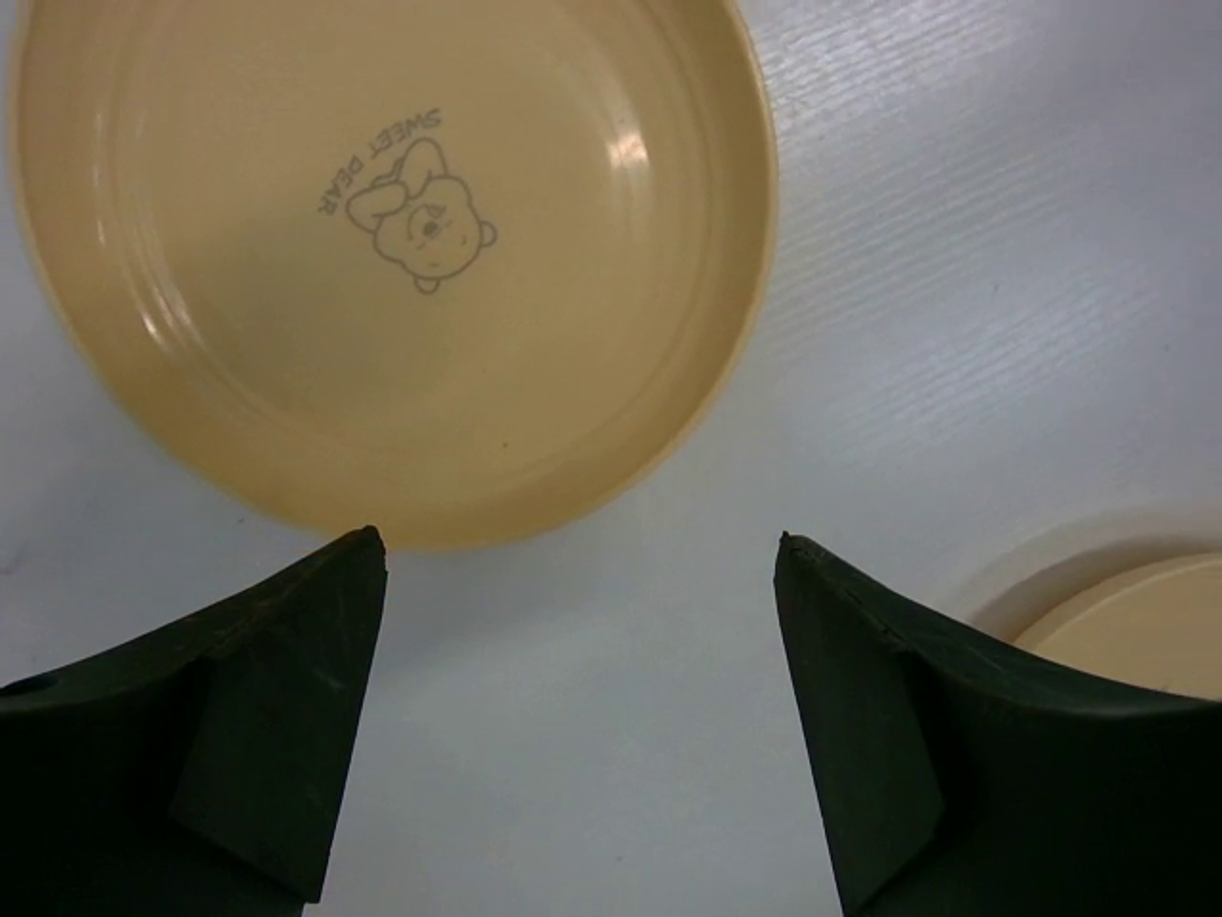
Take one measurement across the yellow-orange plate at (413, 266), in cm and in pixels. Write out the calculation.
True size ≈ 19.4 cm
Edges: (42, 273), (766, 273)
Apparent size = 766 - 42 = 724 px
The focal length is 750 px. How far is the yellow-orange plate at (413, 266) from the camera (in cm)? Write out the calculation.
Depth = focal length · true size / apparent size = 750 · 19.4 / 724 = 20.1 cm
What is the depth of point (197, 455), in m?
0.216
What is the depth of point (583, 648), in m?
0.275
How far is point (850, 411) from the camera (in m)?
0.255
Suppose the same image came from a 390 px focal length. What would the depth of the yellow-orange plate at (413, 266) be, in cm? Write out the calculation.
Depth = focal length · true size / apparent size = 390 · 19.4 / 724 = 10.5 cm
